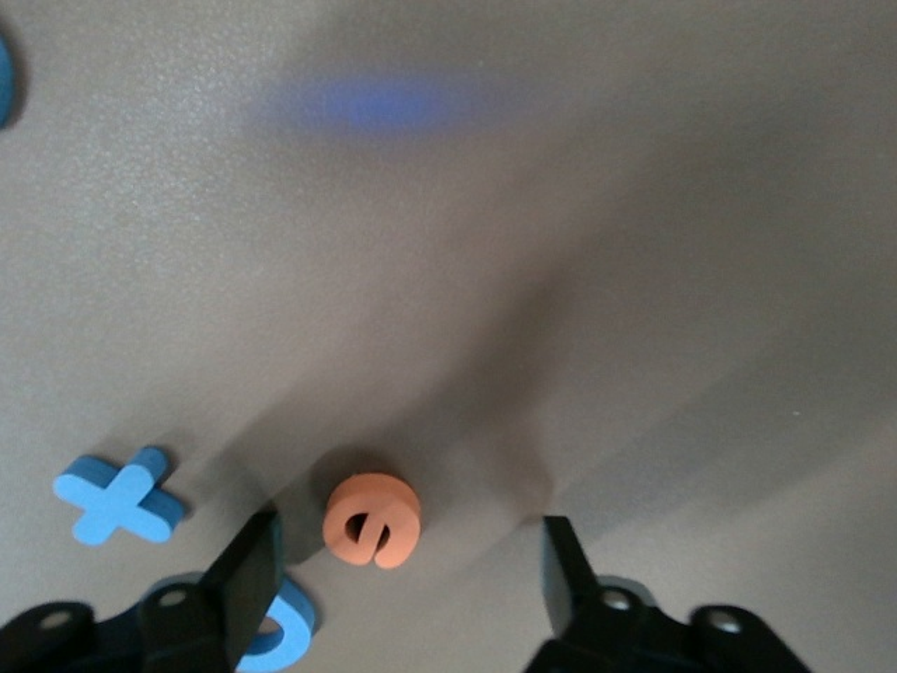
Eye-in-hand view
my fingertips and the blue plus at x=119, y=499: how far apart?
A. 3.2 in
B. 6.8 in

A. 3.2 in

